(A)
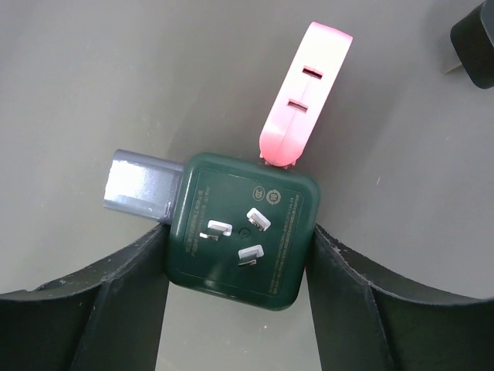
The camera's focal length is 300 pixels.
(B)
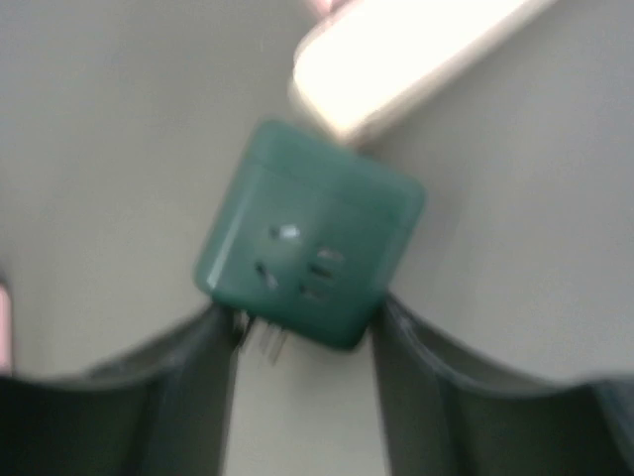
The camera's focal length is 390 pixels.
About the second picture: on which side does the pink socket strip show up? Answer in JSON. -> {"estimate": "left"}
